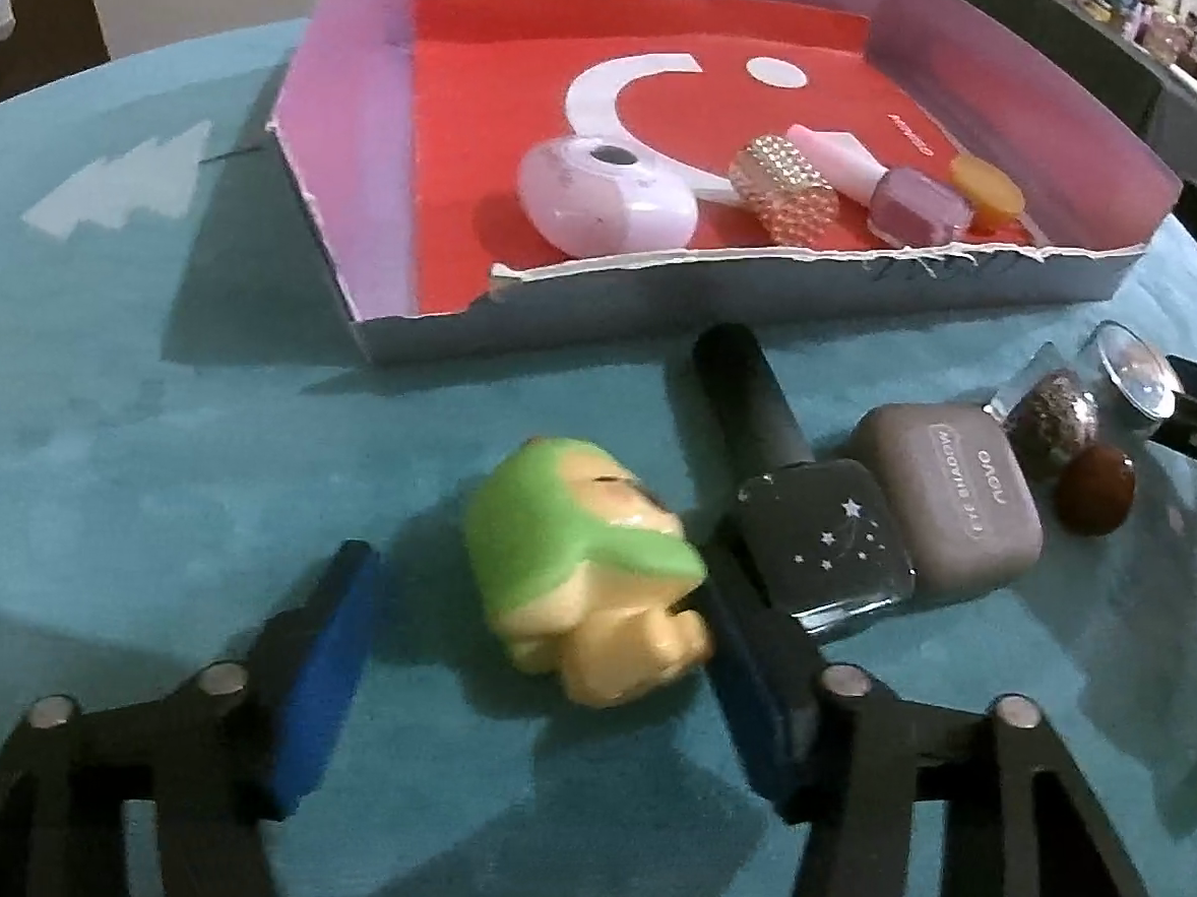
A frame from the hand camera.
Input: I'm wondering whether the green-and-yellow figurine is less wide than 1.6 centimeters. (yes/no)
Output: no
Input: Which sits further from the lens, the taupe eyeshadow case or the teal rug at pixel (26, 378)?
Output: The teal rug is farther.
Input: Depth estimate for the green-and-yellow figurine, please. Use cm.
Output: Depth: 9.2 centimeters.
